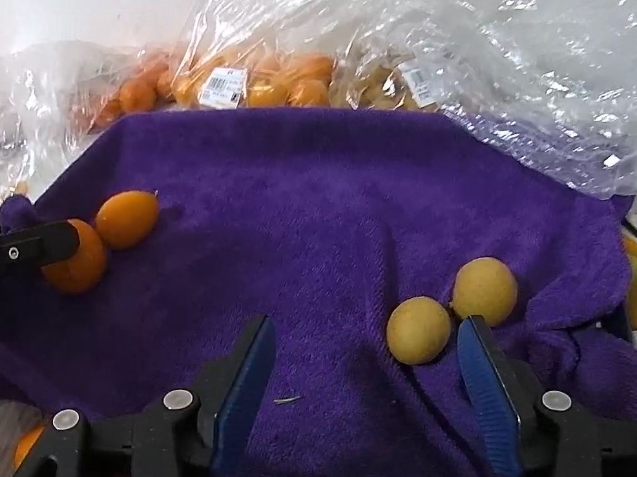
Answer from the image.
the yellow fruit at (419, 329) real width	2.3 centimeters
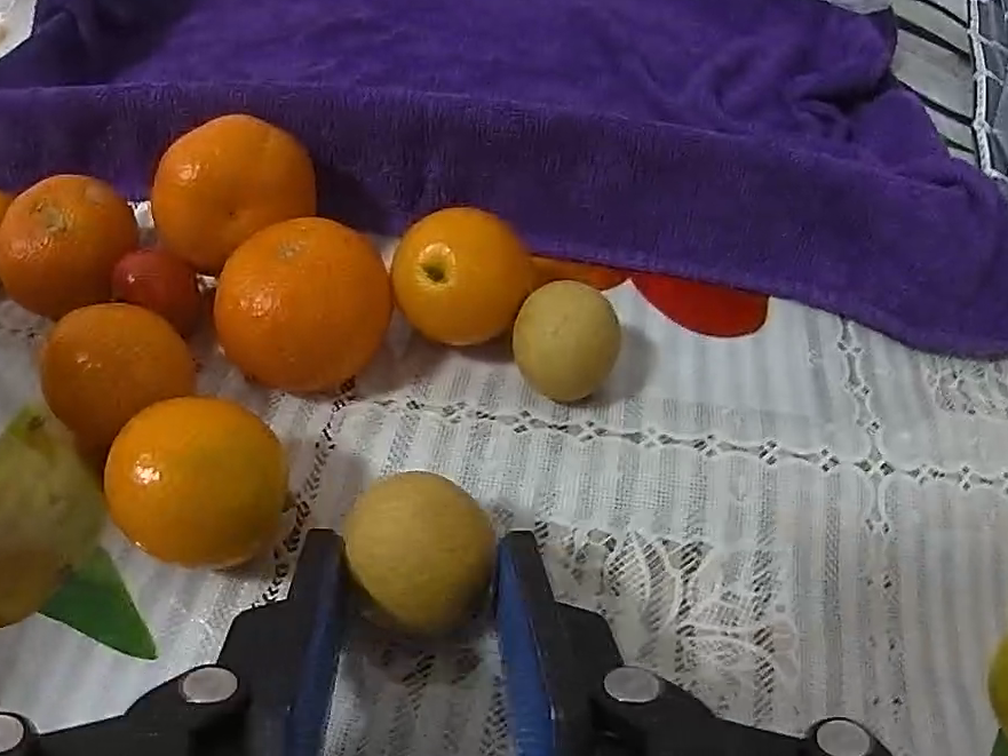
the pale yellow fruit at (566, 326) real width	2.3 centimeters
